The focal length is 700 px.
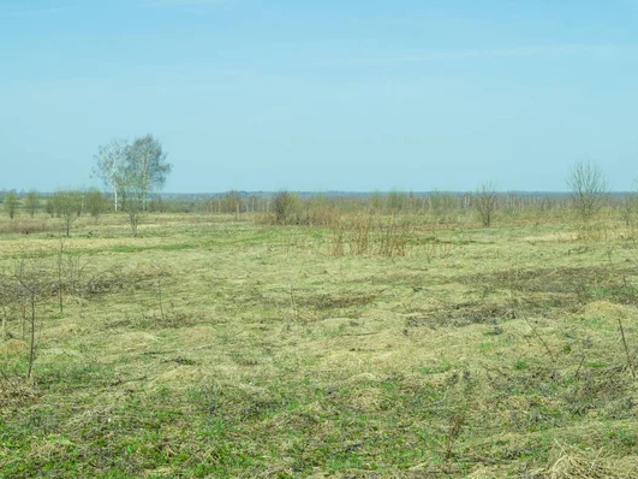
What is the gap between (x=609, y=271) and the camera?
594 inches

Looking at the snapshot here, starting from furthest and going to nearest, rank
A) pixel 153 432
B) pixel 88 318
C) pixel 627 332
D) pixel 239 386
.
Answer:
pixel 88 318, pixel 627 332, pixel 239 386, pixel 153 432

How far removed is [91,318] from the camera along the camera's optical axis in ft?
34.5

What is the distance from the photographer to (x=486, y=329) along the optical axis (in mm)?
8898

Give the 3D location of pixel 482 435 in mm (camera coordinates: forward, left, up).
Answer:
(5194, -1215, -1451)

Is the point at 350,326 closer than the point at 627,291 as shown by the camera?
Yes

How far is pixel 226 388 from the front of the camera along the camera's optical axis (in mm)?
6401

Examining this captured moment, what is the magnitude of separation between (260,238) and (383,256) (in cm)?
976

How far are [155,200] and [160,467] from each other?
6637cm

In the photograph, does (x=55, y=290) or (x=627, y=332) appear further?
(x=55, y=290)

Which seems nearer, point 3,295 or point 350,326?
point 350,326

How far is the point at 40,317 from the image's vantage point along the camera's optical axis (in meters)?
10.7

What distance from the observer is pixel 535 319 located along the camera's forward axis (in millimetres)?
9571

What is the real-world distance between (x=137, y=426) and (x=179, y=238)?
24146mm

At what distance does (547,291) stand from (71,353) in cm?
825

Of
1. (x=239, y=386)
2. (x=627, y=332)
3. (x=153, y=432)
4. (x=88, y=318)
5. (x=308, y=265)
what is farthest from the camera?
(x=308, y=265)

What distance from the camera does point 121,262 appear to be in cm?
1848

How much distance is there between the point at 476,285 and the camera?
531 inches

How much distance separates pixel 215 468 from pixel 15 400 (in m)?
2.35

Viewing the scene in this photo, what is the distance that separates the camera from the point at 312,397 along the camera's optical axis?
6.17 meters

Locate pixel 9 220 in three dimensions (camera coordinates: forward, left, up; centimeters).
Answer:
(4619, 2038, 122)

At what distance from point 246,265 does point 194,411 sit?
40.7 feet

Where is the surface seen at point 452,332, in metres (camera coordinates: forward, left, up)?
(8.70, -1.66, -1.16)
